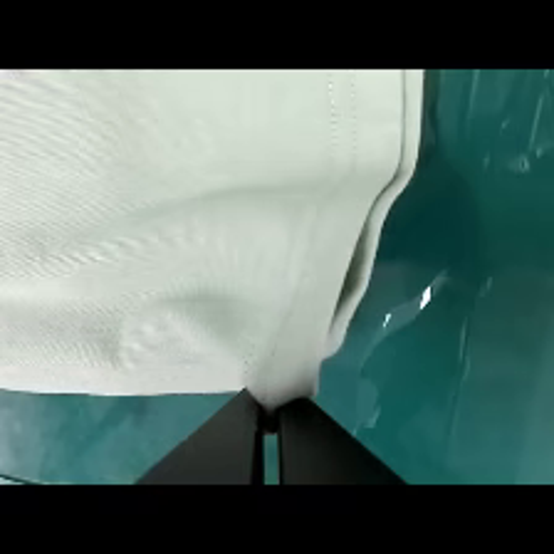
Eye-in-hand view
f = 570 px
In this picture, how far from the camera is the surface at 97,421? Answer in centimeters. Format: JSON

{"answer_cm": 28.1}

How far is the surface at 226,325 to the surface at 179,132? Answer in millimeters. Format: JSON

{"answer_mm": 69}

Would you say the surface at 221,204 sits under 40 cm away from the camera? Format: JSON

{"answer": true}

